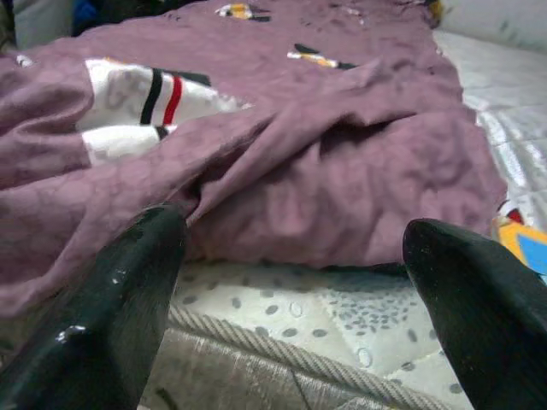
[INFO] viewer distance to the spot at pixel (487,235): 24.9 centimetres
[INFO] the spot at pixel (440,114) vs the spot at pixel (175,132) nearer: The spot at pixel (175,132)
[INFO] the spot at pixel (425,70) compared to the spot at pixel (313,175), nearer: The spot at pixel (313,175)
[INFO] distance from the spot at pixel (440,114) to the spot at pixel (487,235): 10.6 centimetres
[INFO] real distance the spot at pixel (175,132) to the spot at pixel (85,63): 7.7 centimetres
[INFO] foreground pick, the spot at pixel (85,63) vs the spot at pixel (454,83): The spot at pixel (85,63)
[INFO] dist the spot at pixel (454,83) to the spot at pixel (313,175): 55.5 centimetres
